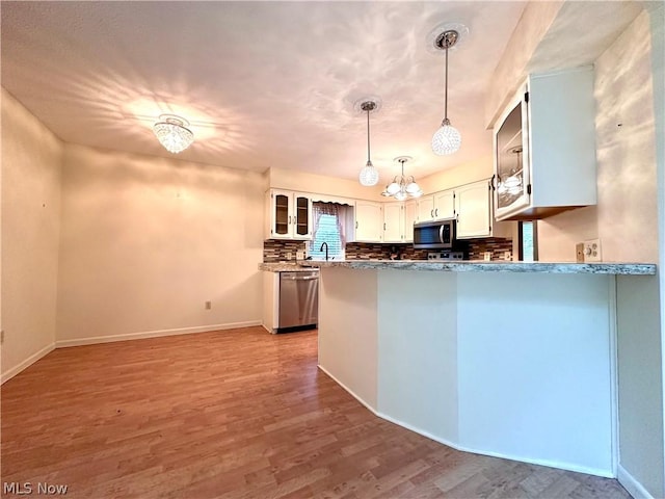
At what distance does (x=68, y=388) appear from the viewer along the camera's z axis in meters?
2.17

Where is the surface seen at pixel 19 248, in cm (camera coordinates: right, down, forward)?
(-289, 0, 246)

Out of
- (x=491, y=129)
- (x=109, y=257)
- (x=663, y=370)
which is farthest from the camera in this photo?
(x=109, y=257)

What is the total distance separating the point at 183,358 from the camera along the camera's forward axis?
2.84 meters

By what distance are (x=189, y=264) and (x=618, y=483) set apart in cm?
438

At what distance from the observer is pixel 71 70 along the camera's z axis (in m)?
1.96

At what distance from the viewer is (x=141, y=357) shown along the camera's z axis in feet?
9.40

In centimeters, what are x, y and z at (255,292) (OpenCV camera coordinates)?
(-124, 69, 426)

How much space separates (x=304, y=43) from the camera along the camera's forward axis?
172 centimetres

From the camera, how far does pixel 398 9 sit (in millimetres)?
1485

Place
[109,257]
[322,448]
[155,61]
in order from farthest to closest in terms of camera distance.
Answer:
[109,257], [155,61], [322,448]

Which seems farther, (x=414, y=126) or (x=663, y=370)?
(x=414, y=126)

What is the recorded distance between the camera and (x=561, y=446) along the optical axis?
135 centimetres

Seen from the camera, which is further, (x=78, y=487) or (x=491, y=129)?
(x=491, y=129)

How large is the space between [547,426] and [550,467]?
0.63 feet

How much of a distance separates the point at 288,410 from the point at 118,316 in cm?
292

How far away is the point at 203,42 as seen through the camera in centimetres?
171

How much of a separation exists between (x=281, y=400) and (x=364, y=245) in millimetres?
3533

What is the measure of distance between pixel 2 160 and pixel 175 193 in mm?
1633

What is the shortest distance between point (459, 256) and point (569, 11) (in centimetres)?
337

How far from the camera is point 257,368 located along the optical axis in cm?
256

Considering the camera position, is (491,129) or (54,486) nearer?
(54,486)

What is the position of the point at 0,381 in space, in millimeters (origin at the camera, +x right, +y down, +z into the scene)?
(-2735, 1083, 2197)
